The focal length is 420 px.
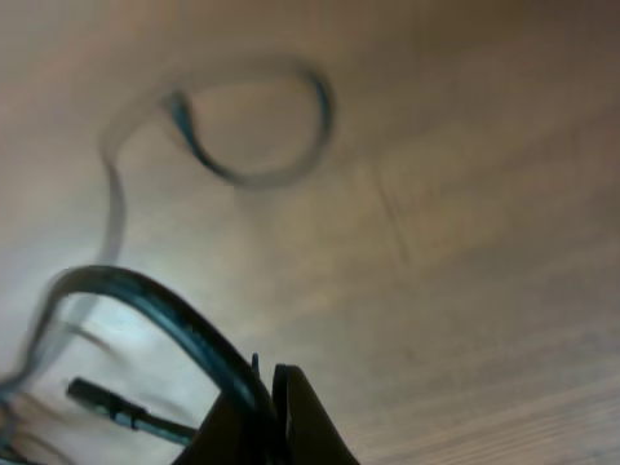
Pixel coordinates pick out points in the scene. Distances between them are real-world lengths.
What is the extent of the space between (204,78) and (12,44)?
25.6 centimetres

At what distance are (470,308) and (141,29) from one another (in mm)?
416

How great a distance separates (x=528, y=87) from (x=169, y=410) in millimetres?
403

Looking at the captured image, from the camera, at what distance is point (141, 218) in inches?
15.68

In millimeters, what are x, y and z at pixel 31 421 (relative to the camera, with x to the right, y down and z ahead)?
(-282, 193, 397)

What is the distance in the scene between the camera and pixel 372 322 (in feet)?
1.120

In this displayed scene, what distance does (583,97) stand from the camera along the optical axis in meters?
0.329

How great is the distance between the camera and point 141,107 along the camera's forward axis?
414mm

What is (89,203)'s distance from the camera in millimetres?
414

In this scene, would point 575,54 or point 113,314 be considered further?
point 113,314

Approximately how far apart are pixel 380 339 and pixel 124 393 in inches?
9.57

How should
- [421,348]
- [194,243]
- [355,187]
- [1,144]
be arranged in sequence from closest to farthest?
1. [421,348]
2. [355,187]
3. [194,243]
4. [1,144]

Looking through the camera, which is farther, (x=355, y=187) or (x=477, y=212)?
(x=355, y=187)

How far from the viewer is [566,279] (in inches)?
12.47

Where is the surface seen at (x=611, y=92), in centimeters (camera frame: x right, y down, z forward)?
(22.0, -10.3, 32.6)

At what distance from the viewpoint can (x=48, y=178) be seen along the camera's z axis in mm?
430

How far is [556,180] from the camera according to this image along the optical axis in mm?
326

